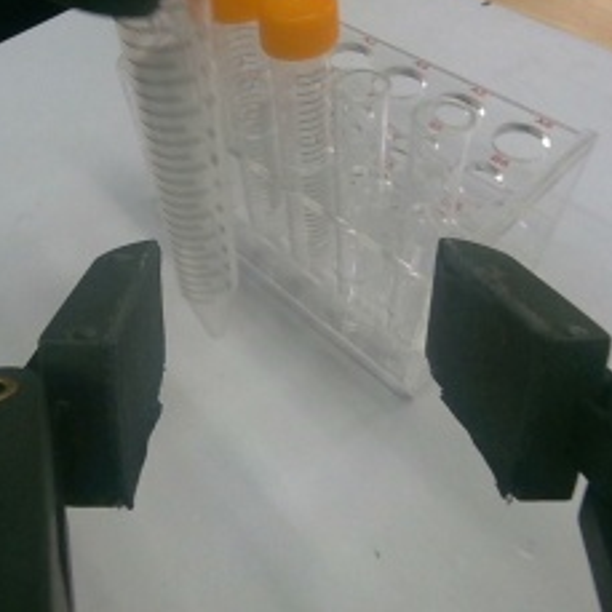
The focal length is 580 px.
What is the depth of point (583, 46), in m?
0.32
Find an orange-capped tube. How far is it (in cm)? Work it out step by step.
Position in the image: (300, 4)
Edge pixels: (260, 21), (338, 21)
Size in the image = 338 - 260 = 78 px
Real size: about 1.9 cm
Distance = focal length * real size / size in the image = 580 * 1.9 / 78 = 14.1 cm
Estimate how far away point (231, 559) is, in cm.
18.5
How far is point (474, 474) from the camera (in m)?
0.19
